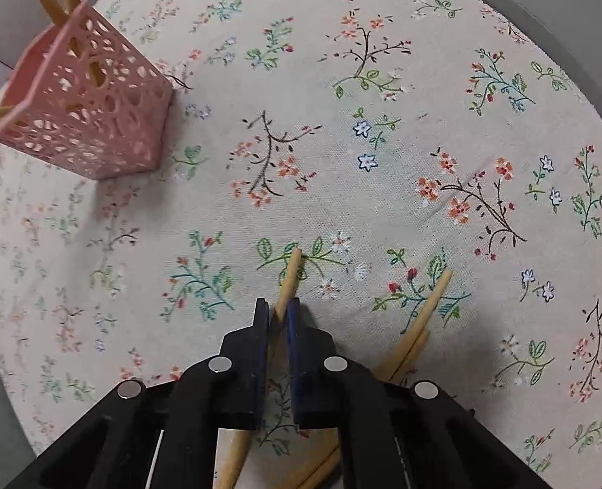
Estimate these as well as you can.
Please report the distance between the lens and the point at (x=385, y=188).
0.129 metres, roughly.
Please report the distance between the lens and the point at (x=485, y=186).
0.117 metres, roughly.
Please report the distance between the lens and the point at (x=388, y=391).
0.077 metres, roughly.
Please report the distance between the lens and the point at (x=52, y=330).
0.174 metres, roughly.
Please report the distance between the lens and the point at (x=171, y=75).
0.178 metres, roughly.
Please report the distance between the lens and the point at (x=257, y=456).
0.123 metres, roughly.
